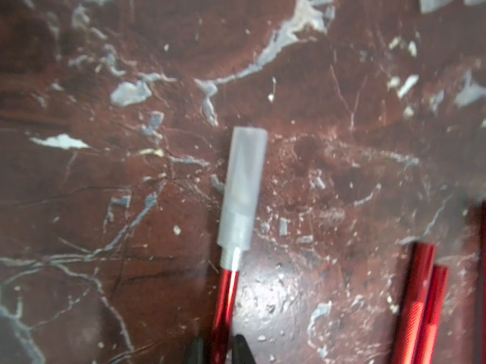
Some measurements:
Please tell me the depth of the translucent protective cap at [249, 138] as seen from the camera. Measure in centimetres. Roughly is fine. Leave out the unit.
9

